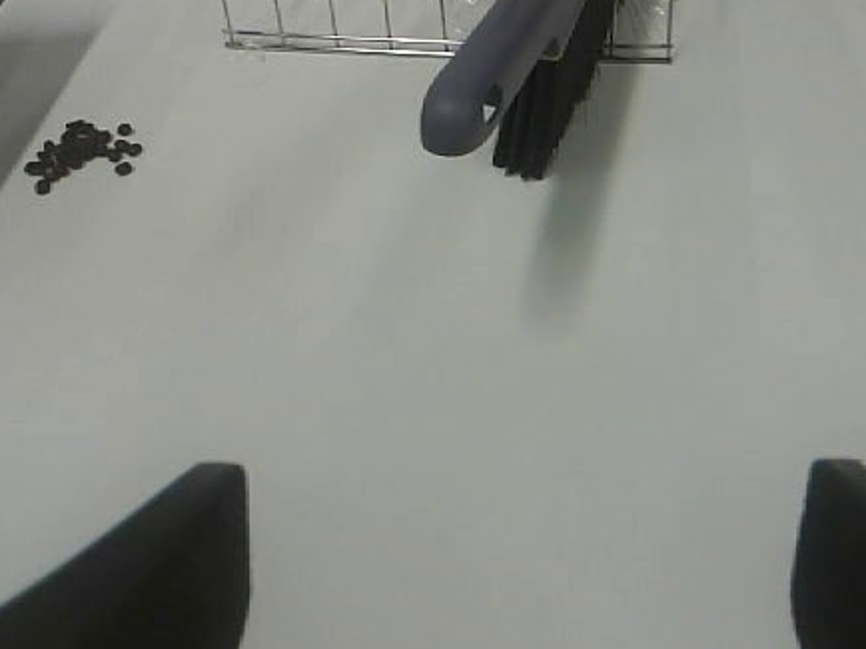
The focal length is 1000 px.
Along the tool axis, the brush handle at (527, 26) sits beyond the tool tip by 0.37 m.
The lateral move that lines the hand up with the brush handle at (527, 26) is 0.01 m right.
